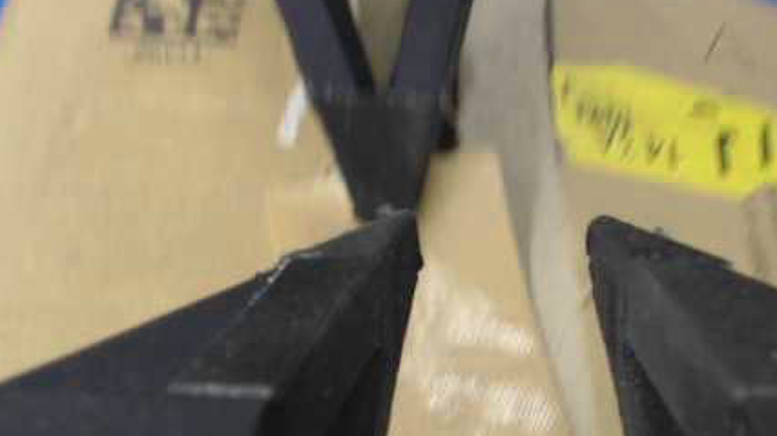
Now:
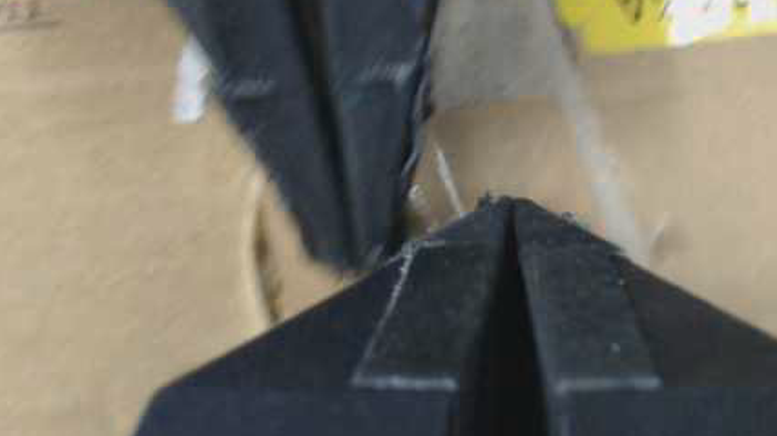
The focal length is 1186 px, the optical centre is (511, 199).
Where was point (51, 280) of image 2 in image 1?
[176, 228]
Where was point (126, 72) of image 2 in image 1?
[251, 108]
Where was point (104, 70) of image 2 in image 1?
[237, 103]
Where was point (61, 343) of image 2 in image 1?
[175, 269]
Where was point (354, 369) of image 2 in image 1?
on the gripper
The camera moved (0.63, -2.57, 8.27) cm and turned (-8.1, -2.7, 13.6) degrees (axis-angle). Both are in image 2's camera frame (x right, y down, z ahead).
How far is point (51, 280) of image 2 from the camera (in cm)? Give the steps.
Match in image 1: (176, 228)
Lens distortion: small
Without the rotation = (176, 228) rotated by (8.1, 2.7, -13.6) degrees = (231, 133)
Disparity in x = 231 - 51 = 180 px
Pixels from centre = 231 - 511 = -280 px
Depth = (focal length · move right - pixels from centre · move ahead) / disparity = (1186 · 0.63 - (-280) · 8.27) / 180 = (747.18 - (-2315.6)) / 180 = 3062.78 / 180 = 17.0 cm
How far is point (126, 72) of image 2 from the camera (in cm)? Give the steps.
Match in image 1: (251, 108)
Lens distortion: small
Without the rotation = (251, 108) rotated by (8.1, 2.7, -13.6) degrees = (271, -2)
Disparity in x = 271 - 126 = 145 px
Pixels from centre = 271 - 511 = -240 px
Depth = (focal length · move right - pixels from centre · move ahead) / disparity = (1186 · 0.63 - (-240) · 8.27) / 145 = (747.18 - (-1984.8)) / 145 = 2731.98 / 145 = 18.8 cm
